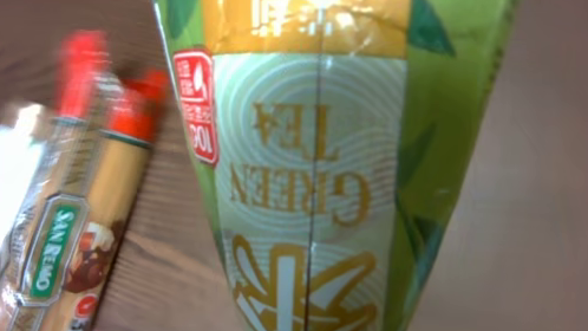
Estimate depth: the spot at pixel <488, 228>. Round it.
0.27 m.

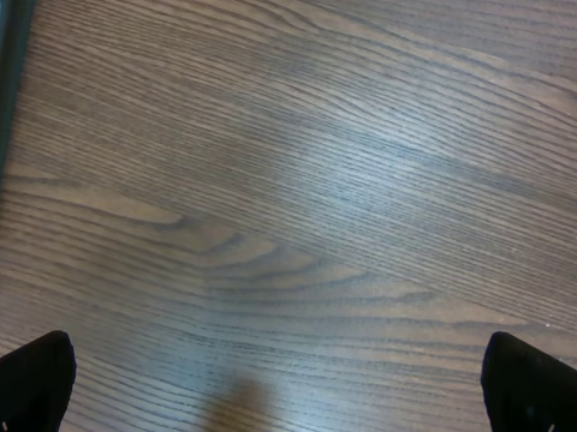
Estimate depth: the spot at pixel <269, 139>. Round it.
0.27 m.

